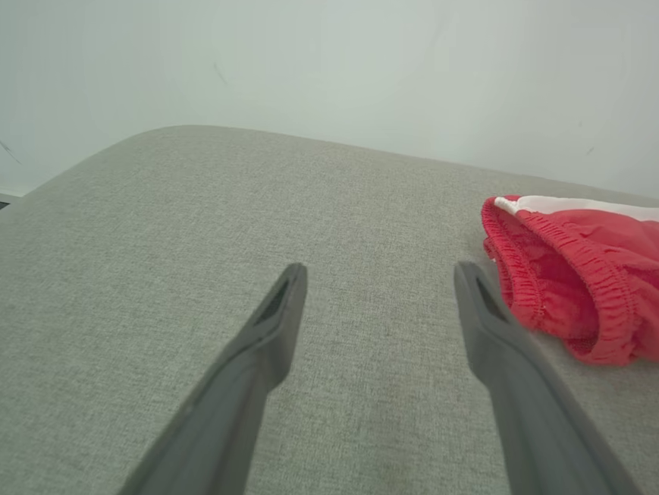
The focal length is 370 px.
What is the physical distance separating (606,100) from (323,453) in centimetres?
59.7

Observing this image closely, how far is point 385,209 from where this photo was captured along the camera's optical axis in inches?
11.93

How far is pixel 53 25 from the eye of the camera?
609mm

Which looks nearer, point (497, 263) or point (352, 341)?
point (352, 341)

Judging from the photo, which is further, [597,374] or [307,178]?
[307,178]

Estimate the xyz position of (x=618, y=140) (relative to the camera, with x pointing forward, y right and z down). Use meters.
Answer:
(0.504, 0.437, -0.165)

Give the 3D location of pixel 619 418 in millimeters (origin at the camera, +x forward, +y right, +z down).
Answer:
(163, 147, 87)

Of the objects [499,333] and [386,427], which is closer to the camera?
[499,333]

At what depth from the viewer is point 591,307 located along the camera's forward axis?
18.2 centimetres

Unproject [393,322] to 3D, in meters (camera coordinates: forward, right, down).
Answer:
(0.209, 0.037, 0.043)

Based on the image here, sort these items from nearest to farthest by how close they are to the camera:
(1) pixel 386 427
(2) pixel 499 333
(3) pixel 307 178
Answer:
(2) pixel 499 333 < (1) pixel 386 427 < (3) pixel 307 178

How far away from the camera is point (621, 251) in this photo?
0.18m

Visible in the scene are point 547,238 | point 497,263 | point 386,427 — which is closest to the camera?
point 386,427

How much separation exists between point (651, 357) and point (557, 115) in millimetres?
455

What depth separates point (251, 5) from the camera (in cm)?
53.5

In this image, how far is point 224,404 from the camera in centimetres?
6.8

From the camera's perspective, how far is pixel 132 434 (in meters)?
0.17

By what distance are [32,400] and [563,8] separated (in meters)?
0.64

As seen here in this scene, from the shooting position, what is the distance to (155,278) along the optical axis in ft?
0.79

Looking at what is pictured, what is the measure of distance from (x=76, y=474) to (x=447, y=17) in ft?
1.91

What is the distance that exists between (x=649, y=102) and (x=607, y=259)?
1.585 feet

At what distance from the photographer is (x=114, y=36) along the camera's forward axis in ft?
1.97

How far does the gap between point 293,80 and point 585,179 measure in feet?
1.59
